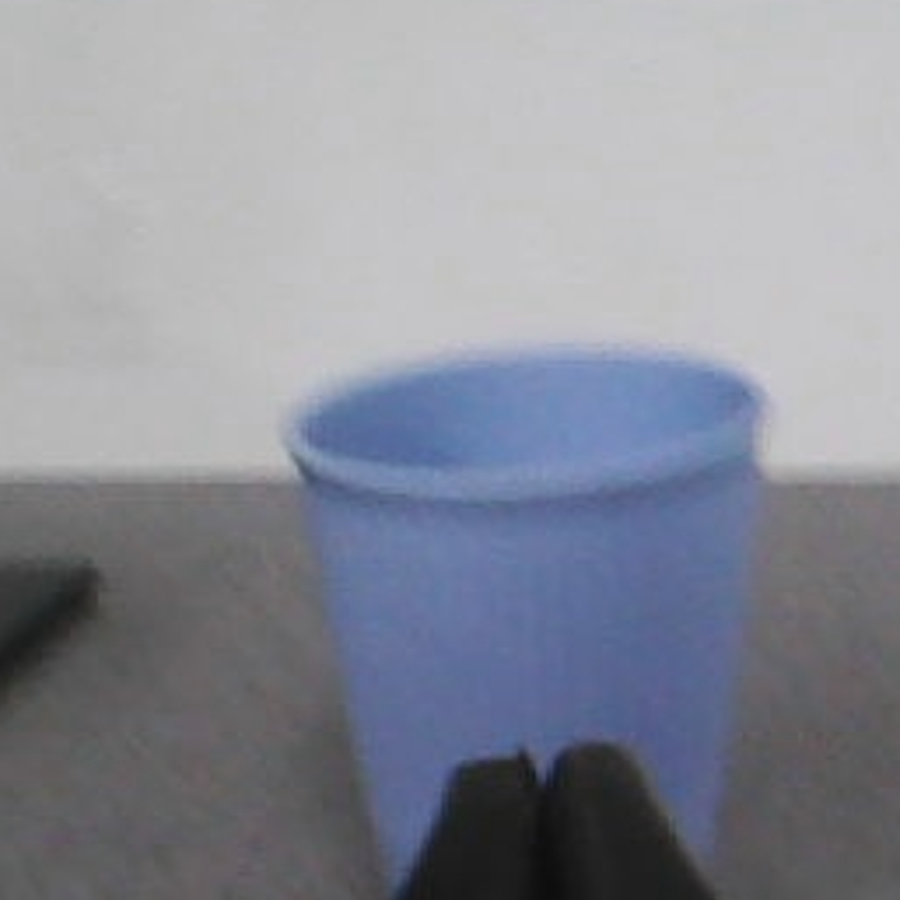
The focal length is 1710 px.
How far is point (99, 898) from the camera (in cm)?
34.6
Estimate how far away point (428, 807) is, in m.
0.260
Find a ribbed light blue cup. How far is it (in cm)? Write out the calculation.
Position in the image: (534, 520)
Opposite edges: (333, 624), (744, 587)
Size in pixels = sqrt((744 - 333)^2 + (624 - 587)^2) = 413 px
Actual size ≈ 6.2 cm
Distance from the camera = focal length * actual size / size in pixels = 1710 * 6.2 / 413 = 25.7 cm
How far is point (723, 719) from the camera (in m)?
0.270
